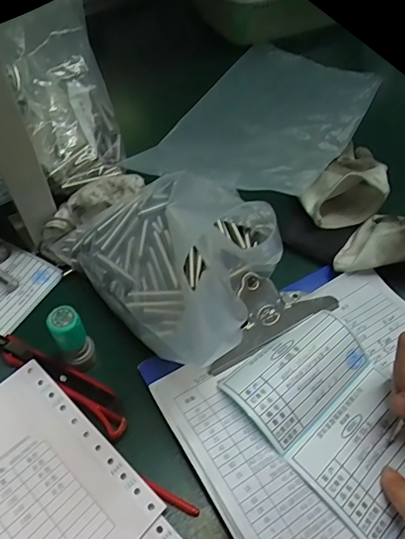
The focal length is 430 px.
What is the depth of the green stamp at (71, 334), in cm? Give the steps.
Edge pixels: (55, 308), (89, 369)
Actual span ≈ 4.9 cm
Span in pixels = √((89 - 55)² + (369 - 308)²) = 70 px
Distance from the camera = focal length × actual span / span in pixels = 430 × 4.9 / 70 = 30.1 cm
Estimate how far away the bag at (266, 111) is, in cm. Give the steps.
Edge pixels: (123, 165), (380, 81)
Actual span ≈ 32.1 cm
Span in pixels = √((380 - 123)² + (165 - 81)²) = 270 px
Distance from the camera = focal length × actual span / span in pixels = 430 × 32.1 / 270 = 51.1 cm
